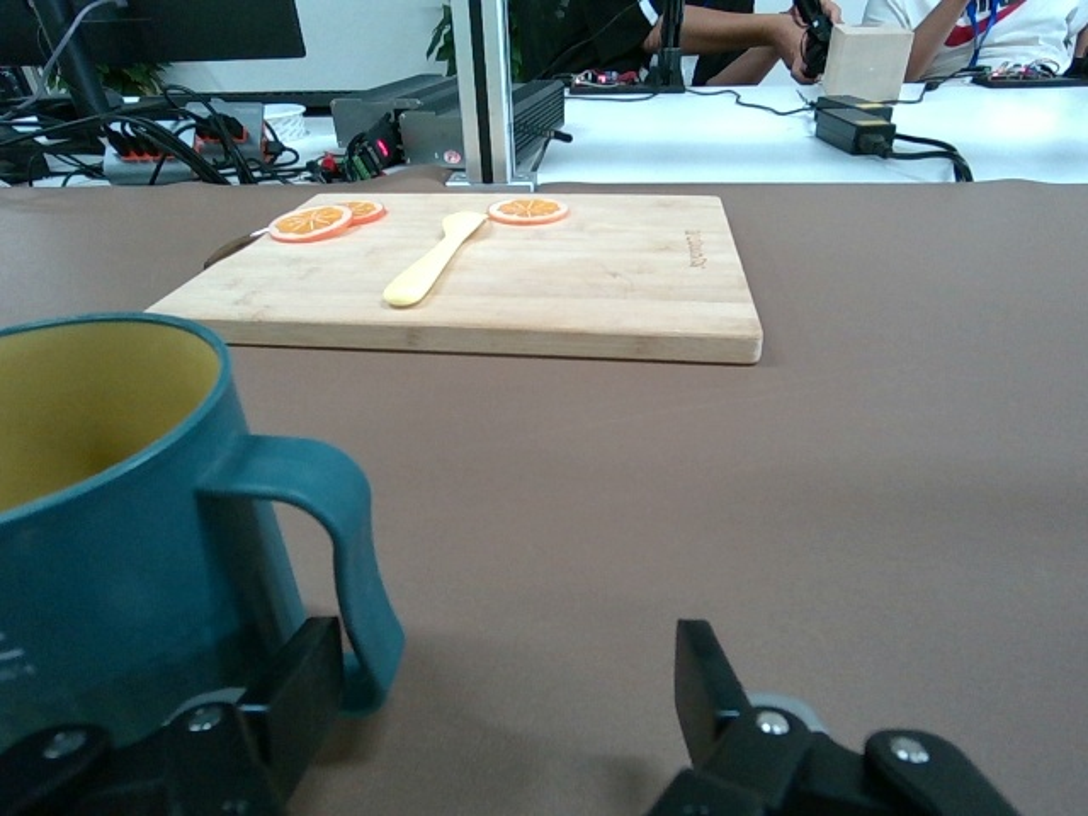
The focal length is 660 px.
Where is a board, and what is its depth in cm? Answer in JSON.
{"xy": [563, 291], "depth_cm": 36.4}
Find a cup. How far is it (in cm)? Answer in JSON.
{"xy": [101, 510], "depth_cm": 10.8}
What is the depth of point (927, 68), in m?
1.164
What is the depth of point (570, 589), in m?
0.210
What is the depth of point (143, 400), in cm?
16.8
